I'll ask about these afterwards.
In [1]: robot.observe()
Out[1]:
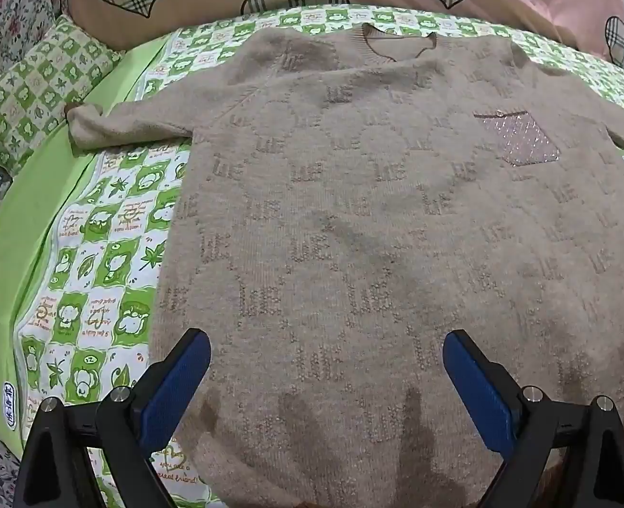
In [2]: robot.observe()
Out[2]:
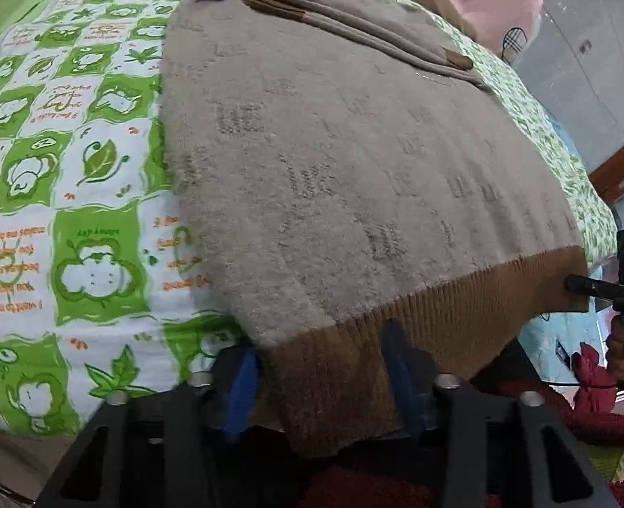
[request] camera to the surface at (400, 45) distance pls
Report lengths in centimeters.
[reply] 29.2 cm.
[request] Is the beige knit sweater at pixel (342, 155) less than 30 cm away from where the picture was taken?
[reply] Yes.
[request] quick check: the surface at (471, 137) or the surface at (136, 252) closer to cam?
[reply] The surface at (136, 252).
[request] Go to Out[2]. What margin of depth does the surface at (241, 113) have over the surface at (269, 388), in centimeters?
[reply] 3.7 cm.
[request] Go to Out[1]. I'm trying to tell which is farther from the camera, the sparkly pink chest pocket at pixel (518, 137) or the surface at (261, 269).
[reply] The sparkly pink chest pocket at pixel (518, 137).
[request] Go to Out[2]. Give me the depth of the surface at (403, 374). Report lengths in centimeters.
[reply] 8.0 cm.
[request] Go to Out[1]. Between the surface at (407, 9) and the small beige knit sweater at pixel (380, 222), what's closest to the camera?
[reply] The small beige knit sweater at pixel (380, 222).
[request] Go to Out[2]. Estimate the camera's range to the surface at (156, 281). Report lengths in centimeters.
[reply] 9.5 cm.
